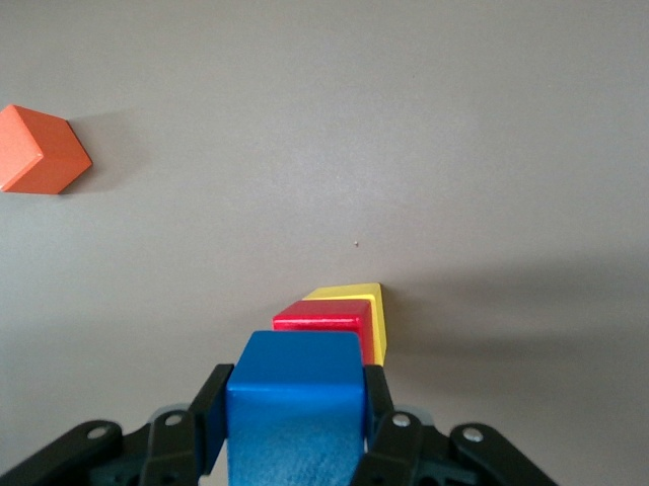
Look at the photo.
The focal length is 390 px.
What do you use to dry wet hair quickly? A hair dryer.
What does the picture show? It shows a black gripper and several colourful blocks on a plain grey surface.
camera to the spot at pixel [353, 159] distance pls
[centimeters] Format: JSON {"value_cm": 29.3}
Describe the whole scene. A black gripper at the bottom of the view has a blue block between its fingers, with a red block and a yellow block just beyond it. An orange block sits apart at the left edge. The surface is plain grey, with soft shadows beside the blocks.
Depth estimate for the spot at pixel [390, 442], please. [centimeters] Format: JSON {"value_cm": 10.5}
Which is farther away in this picture, the yellow cube at [378, 327] or the red block at [327, 316]? Format: JSON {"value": "yellow cube"}
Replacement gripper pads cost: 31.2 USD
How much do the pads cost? The replacement gripper pads cost 31.2 USD.
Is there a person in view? No, nobody is visible.
